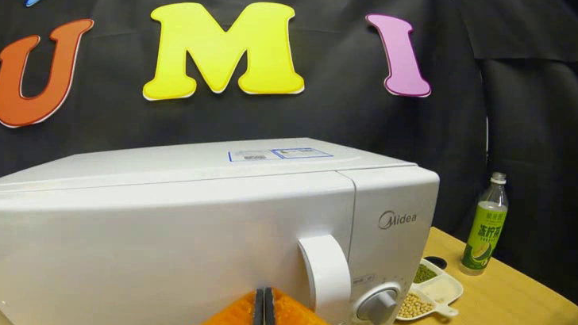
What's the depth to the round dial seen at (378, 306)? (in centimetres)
14.1
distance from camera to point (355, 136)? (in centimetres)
55.2
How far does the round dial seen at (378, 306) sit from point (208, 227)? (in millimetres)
131
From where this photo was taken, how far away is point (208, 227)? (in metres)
0.107
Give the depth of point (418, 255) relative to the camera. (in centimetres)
15.2
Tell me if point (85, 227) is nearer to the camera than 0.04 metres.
nope
